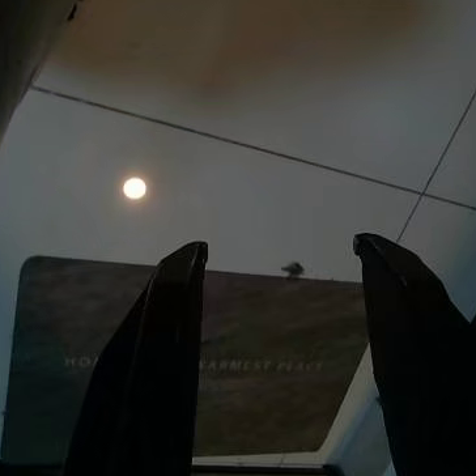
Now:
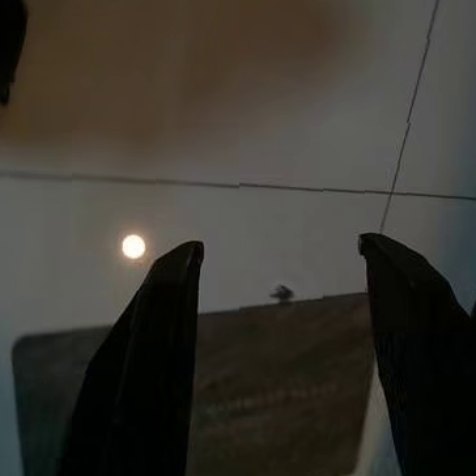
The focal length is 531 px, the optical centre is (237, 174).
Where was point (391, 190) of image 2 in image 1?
[423, 191]
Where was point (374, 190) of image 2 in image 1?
[407, 187]
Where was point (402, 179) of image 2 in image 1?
[436, 182]
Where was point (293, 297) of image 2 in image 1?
[303, 274]
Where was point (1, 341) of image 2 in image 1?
[14, 257]
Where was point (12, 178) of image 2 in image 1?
[58, 98]
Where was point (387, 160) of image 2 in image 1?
[427, 160]
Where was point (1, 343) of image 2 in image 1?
[14, 258]
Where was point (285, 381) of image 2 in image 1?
[275, 352]
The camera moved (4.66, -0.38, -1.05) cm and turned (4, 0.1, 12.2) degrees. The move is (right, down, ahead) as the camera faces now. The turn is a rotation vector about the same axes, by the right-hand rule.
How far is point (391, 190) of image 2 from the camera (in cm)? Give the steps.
Match in image 1: (423, 191)
Lens distortion: small
Corrected for the turn = (423, 191) rotated by (-4, -0.1, -12.2) degrees = (426, 188)
Disparity in x = 426 - 391 = 35 px
Pixels from centre = 426 - 237 = 189 px
Depth = (focal length * move right - pixels from centre * move ahead) / disparity = (531 * 4.66 - 189 * (-1.05)) / 35 = (2474.46 - (-198.45)) / 35 = 2672.91 / 35 = 76.4 cm
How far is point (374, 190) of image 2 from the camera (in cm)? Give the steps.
Match in image 1: (407, 187)
Lens distortion: small
Corrected for the turn = (407, 187) rotated by (-4, -0.1, -12.2) degrees = (409, 188)
Disparity in x = 409 - 374 = 35 px
Pixels from centre = 409 - 237 = 172 px
Depth = (focal length * move right - pixels from centre * move ahead) / disparity = (531 * 4.66 - 172 * (-1.05)) / 35 = (2474.46 - (-180.6)) / 35 = 2655.06 / 35 = 75.9 cm
